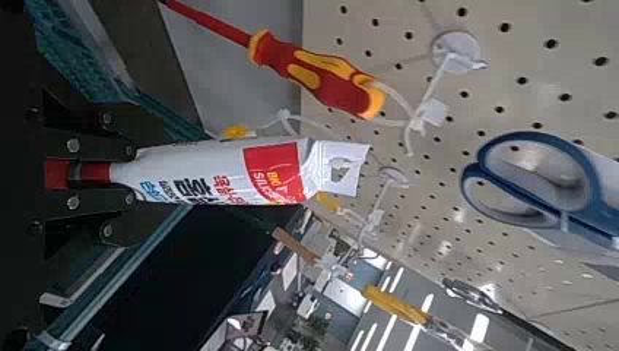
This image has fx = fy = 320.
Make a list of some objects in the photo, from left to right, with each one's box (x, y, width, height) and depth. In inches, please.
- red yellow screwdriver: [161, 0, 224, 120]; 7.9 in
- white pegboard hook: [371, 32, 117, 124]; 9.0 in
- blue handled scissors: [461, 132, 158, 120]; 6.7 in

